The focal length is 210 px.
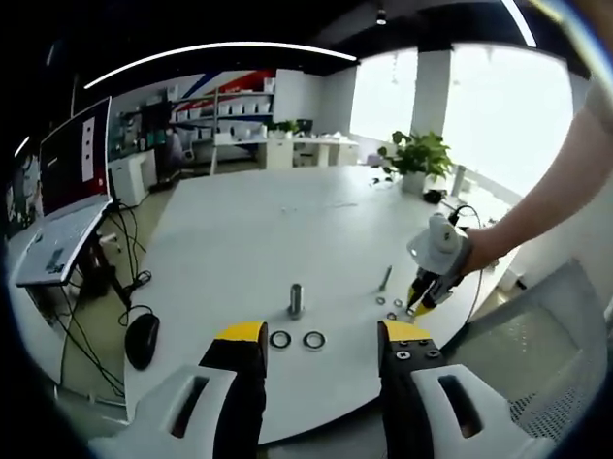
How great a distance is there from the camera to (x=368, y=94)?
3.461m

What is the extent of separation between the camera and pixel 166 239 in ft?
1.667

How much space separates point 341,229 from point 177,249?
47.6cm

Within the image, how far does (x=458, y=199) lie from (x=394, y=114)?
2762mm

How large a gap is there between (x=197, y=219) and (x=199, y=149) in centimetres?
511.6

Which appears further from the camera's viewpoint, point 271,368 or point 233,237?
point 233,237

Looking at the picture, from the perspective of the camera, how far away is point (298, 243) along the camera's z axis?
531 mm

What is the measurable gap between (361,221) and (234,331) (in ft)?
2.028

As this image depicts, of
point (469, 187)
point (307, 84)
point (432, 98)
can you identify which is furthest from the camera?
point (307, 84)

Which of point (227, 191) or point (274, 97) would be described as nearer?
point (227, 191)

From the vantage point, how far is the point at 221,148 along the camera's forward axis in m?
4.706

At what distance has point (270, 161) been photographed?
3.072 m

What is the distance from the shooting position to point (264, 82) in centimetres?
454.3

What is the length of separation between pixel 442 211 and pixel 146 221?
3.166 meters

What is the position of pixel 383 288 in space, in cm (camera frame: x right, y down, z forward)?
(15.8, 12.2, 39.3)

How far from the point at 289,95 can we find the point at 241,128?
5.334 ft

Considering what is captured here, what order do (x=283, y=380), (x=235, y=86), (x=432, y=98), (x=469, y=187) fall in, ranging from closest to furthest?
(x=283, y=380)
(x=469, y=187)
(x=432, y=98)
(x=235, y=86)

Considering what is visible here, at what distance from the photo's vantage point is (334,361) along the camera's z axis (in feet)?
0.855

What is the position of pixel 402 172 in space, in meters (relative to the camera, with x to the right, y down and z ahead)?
(0.475, -0.287, 0.926)

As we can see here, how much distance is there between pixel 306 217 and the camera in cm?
66.5

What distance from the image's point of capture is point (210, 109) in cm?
447.4

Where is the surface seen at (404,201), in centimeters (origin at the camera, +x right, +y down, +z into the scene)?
(45.3, -13.0, 87.0)

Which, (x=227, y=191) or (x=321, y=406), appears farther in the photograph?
(x=227, y=191)
